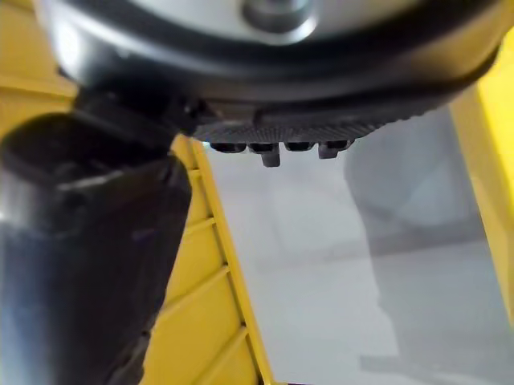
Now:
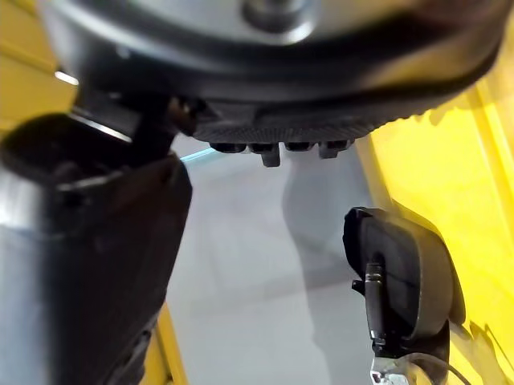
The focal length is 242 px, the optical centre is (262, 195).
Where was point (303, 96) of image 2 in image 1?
on the gripper
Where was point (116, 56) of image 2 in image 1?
on the gripper
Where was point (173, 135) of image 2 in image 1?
on the gripper
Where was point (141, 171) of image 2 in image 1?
on the gripper
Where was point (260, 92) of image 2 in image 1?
on the gripper
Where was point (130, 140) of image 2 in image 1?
on the gripper
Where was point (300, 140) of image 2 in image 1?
on the gripper
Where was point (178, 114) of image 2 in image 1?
on the gripper
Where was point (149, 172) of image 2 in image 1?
on the gripper
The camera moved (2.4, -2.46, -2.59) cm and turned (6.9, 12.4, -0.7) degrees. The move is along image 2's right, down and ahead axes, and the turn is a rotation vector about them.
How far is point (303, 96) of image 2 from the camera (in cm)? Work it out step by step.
In image 1: it moves with the camera, so can't triangulate
Depth by eye ≈ 5.6 cm
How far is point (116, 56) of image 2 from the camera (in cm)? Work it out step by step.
In image 1: it moves with the camera, so can't triangulate
Depth by eye ≈ 4.8 cm
